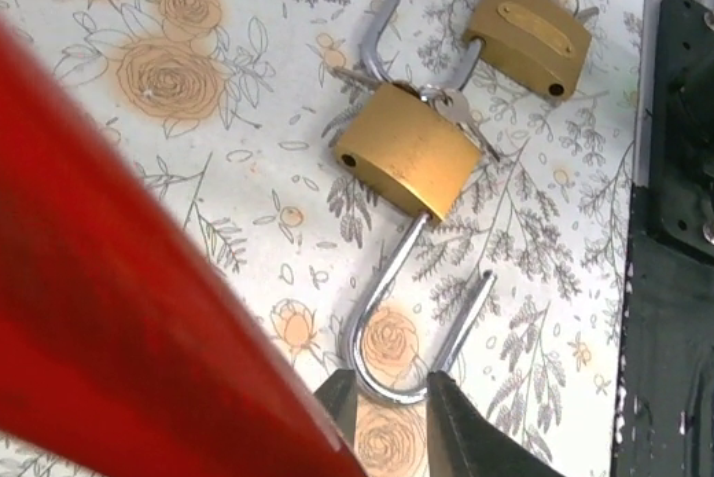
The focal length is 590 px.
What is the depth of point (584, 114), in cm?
33.4
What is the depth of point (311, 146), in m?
0.260
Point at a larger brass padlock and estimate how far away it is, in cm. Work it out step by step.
Pixel: (536, 41)
Edge pixels: (476, 6), (581, 69)
Size in the image = √((581 − 476)² + (69 − 6)²) = 122 px
Real size ≈ 6.6 cm
Distance from the camera = focal length × real size ÷ size in the image = 590 × 6.6 ÷ 122 = 31.9 cm
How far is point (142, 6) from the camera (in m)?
0.252
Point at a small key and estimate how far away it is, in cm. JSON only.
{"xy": [446, 99], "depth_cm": 28.5}
